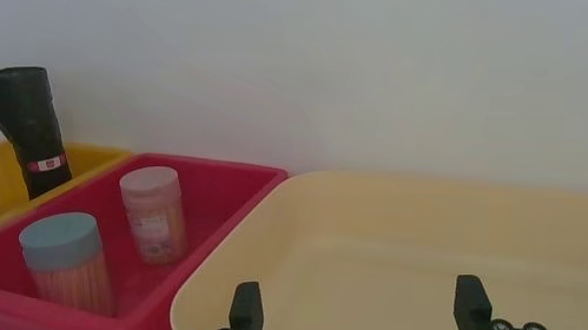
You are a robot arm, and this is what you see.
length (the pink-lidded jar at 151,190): 3.5 inches
